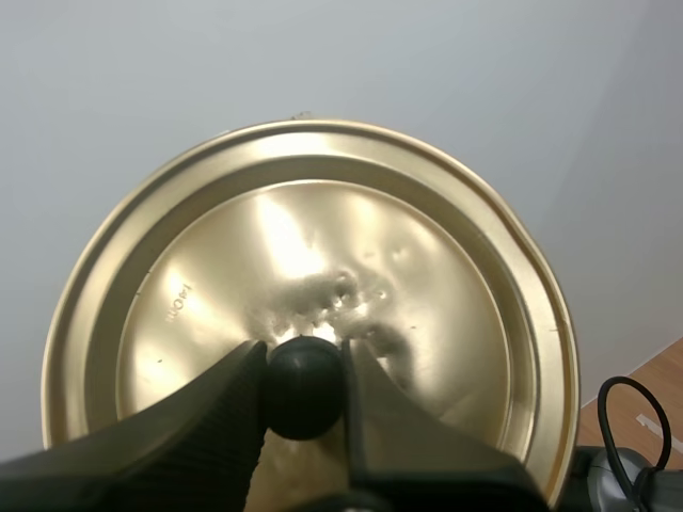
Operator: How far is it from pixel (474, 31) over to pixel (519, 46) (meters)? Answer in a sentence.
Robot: They're about 0.055 m apart.
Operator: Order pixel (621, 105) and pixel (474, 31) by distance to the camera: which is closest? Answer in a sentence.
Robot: That's pixel (474, 31).
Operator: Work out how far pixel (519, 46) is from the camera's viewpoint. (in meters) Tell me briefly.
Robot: About 0.432 m from the camera.
